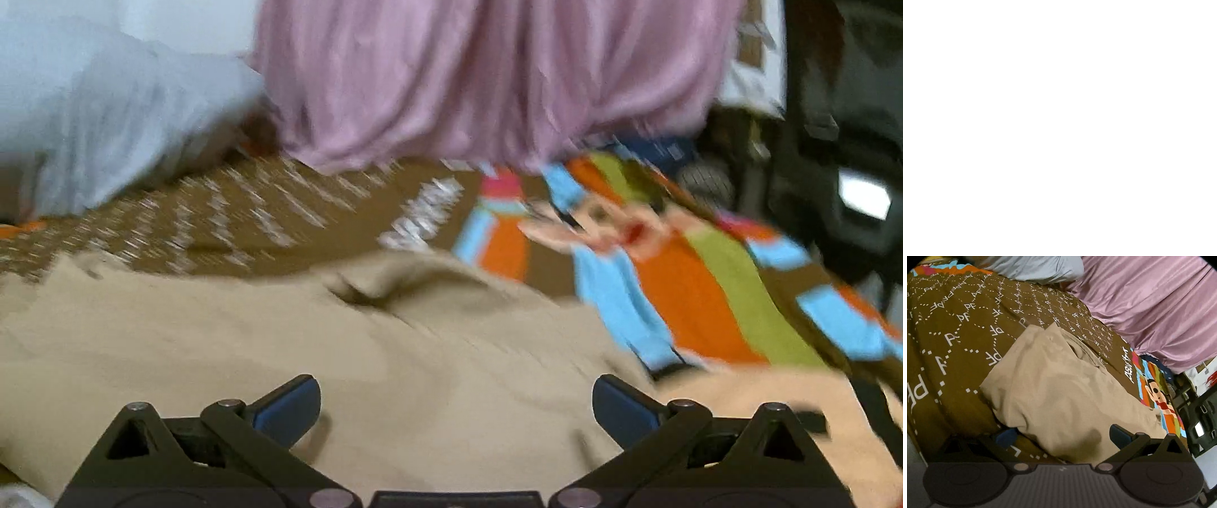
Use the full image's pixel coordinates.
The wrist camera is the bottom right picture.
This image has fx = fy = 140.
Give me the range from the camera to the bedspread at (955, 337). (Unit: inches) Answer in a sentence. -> The distance between the lens and the bedspread at (955, 337) is 5.9 inches.
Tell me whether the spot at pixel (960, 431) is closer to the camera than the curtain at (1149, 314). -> Yes.
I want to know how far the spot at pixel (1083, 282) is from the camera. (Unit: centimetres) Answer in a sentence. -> From the lens, the spot at pixel (1083, 282) is about 101.0 centimetres away.
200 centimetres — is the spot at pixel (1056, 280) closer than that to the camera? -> Yes.
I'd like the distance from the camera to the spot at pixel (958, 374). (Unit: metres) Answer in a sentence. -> The spot at pixel (958, 374) lies at roughly 0.126 metres from the camera.
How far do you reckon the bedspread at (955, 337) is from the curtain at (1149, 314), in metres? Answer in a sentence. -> Measured point to point, the bedspread at (955, 337) and the curtain at (1149, 314) are 1.409 metres apart.
